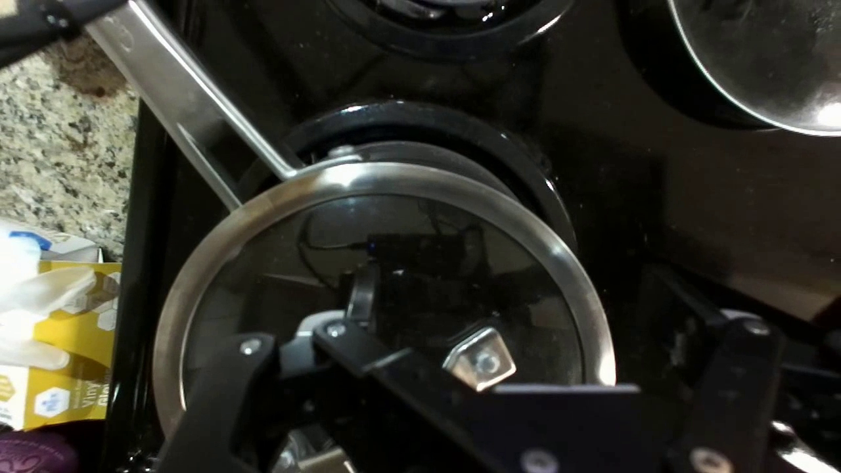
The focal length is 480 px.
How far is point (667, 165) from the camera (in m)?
0.295
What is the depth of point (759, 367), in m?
0.094
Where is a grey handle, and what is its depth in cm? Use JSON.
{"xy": [188, 102], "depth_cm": 17.7}
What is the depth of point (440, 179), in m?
0.169
